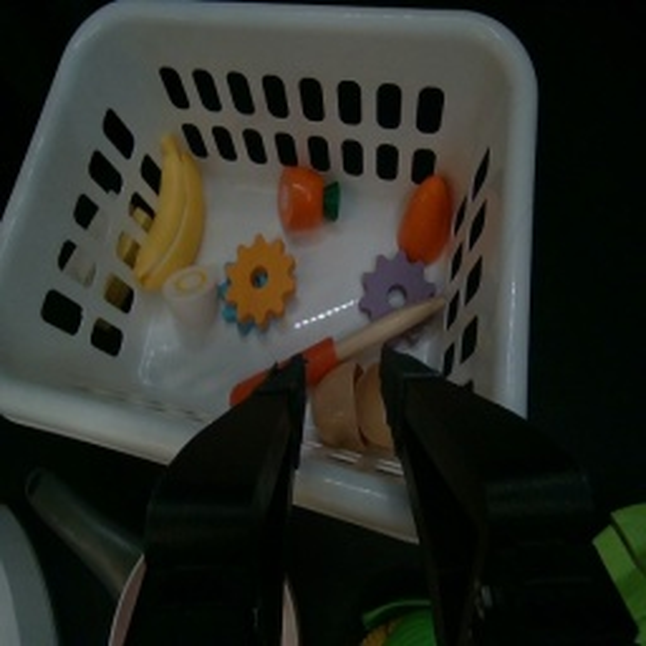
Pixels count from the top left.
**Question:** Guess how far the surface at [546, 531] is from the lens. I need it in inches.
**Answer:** The camera is 2.8 inches from the surface at [546, 531].

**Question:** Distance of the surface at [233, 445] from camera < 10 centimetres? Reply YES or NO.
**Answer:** YES

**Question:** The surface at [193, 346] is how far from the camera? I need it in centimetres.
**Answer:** Estimated at 29.8 centimetres.

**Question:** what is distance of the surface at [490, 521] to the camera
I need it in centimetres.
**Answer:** I'd estimate 7.1 centimetres.

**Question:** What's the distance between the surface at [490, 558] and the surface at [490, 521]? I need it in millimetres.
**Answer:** I get 6 millimetres.

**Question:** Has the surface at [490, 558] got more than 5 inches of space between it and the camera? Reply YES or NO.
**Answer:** NO

